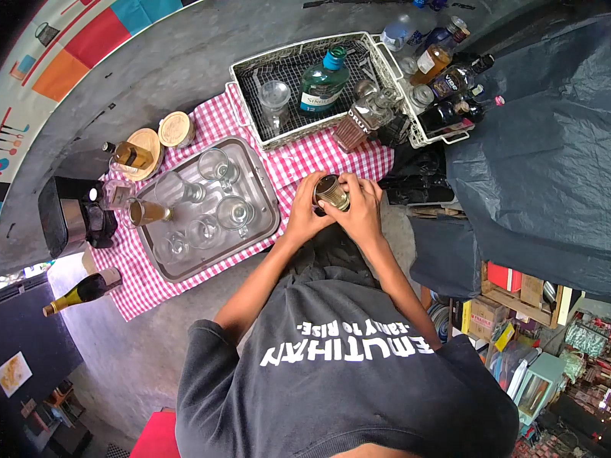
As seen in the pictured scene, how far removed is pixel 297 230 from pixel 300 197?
0.208ft

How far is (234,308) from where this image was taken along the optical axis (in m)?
0.39

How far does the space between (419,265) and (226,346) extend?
127.8 cm

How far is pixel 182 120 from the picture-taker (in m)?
0.52

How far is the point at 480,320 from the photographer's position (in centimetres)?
86.4

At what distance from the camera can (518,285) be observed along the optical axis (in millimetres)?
653

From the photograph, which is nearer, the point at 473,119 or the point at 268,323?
the point at 268,323

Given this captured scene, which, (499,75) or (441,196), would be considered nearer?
(499,75)

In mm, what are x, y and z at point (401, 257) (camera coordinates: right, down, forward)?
(623, 185, 1433)

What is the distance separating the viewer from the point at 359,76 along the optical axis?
0.58m

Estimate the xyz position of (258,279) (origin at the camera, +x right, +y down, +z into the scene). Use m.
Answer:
(-0.089, 0.094, 0.429)

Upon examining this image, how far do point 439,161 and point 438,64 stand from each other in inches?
17.15

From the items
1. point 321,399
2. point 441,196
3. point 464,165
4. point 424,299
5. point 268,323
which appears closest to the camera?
point 321,399

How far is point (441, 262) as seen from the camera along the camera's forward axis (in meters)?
1.06

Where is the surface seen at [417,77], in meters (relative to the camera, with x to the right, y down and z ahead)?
(0.339, -0.479, 0.565)

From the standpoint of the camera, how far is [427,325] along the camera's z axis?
362 millimetres

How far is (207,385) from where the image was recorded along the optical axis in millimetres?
200

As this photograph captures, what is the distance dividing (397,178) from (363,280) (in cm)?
77.6

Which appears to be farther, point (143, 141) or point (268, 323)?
point (143, 141)

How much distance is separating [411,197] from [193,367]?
1.10 m

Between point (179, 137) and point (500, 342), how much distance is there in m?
1.49

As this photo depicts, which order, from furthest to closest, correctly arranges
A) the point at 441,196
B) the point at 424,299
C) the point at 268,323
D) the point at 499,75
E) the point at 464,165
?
1. the point at 424,299
2. the point at 441,196
3. the point at 464,165
4. the point at 499,75
5. the point at 268,323

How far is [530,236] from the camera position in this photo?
0.49 metres
